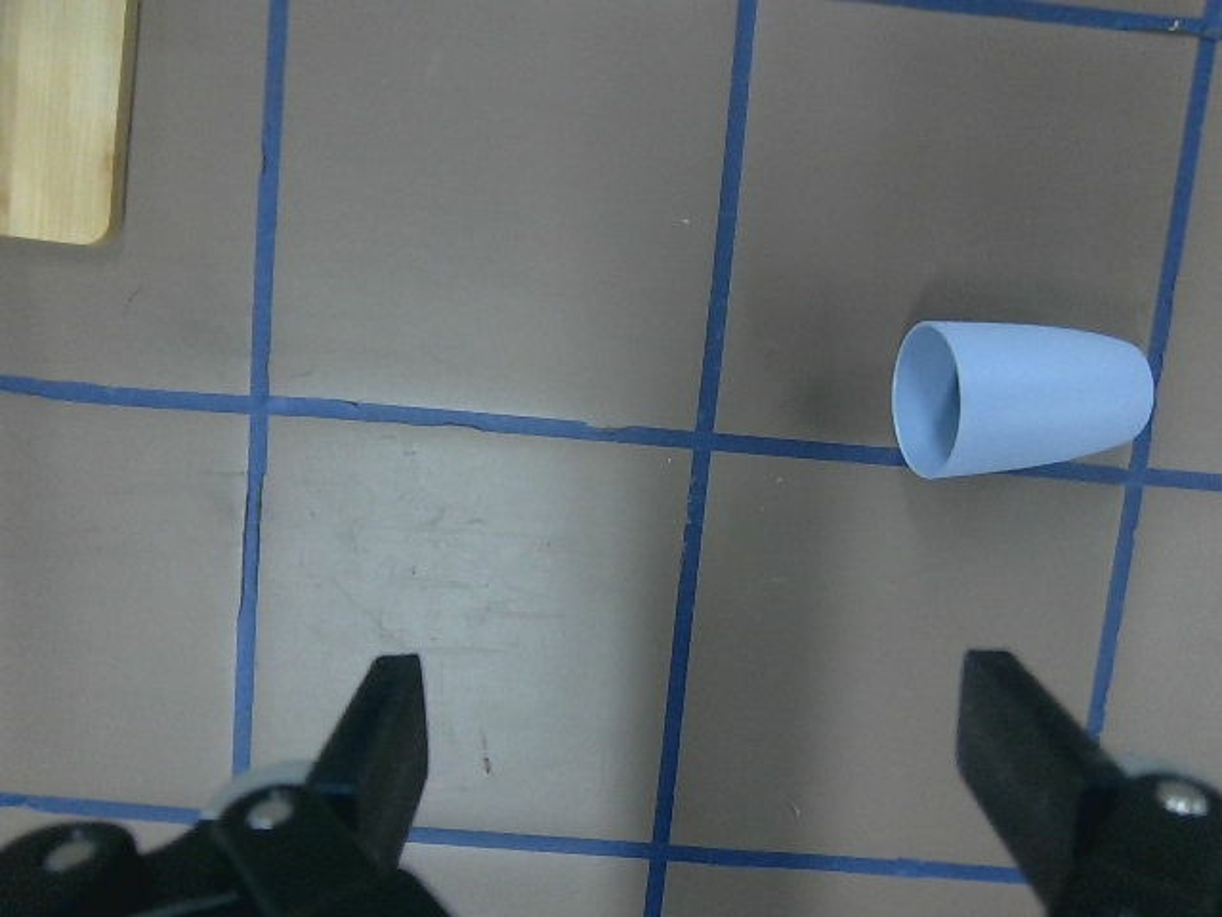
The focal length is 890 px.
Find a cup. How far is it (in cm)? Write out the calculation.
Location: (990, 396)
Opposite edges: (1022, 325), (1022, 467)
Apparent size = 467 - 325 = 142 px
Physical size: about 6.8 cm
Depth = focal length * physical size / apparent size = 890 * 6.8 / 142 = 42.6 cm
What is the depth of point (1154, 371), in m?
0.483
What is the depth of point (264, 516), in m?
0.485
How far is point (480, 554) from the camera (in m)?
0.490
